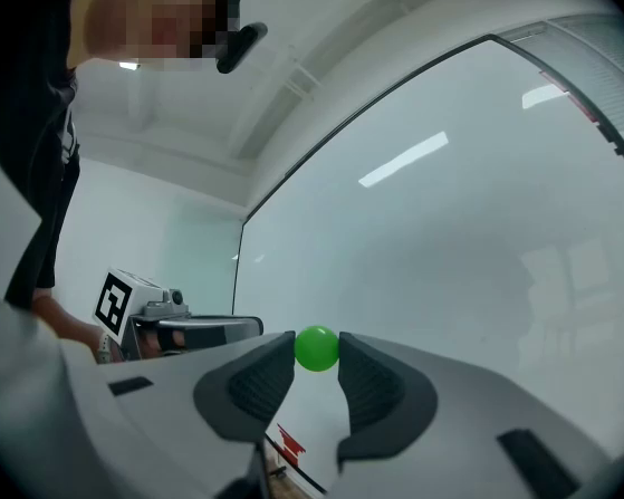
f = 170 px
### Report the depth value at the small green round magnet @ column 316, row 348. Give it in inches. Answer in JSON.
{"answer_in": 4}

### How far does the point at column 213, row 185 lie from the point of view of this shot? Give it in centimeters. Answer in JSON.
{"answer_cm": 210}

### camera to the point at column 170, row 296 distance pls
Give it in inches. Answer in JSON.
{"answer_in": 7}

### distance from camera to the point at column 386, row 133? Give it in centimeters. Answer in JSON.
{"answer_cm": 28}

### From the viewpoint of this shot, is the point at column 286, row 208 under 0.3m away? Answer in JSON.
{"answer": false}

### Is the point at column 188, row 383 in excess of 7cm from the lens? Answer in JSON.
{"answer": false}

